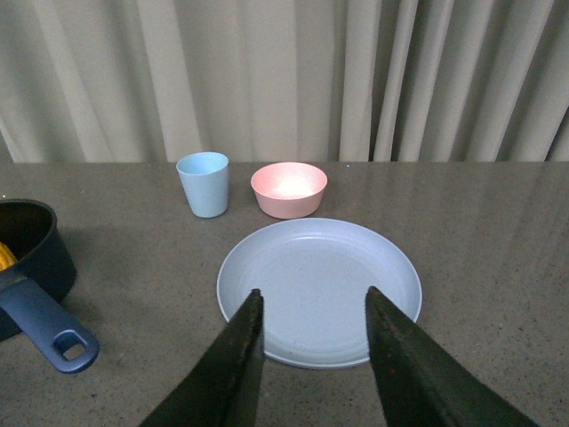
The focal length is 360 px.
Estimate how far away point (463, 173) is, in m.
0.665
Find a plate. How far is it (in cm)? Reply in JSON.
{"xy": [313, 267], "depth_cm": 44.2}
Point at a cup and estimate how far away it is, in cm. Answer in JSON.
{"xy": [202, 195], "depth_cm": 51.8}
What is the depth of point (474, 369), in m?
0.330
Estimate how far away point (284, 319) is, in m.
0.376
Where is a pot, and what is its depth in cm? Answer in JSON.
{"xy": [36, 310], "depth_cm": 28.2}
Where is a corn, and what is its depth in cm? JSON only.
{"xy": [4, 257], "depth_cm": 40.4}
